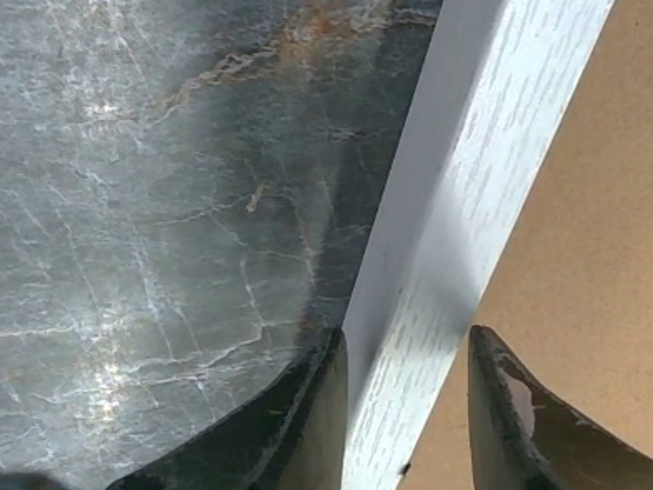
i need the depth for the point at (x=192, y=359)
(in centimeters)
17.8 centimetres
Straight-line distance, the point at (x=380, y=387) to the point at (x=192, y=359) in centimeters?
5.4 centimetres
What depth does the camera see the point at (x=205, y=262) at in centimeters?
16.1 centimetres
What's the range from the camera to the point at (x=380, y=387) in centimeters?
14.4 centimetres
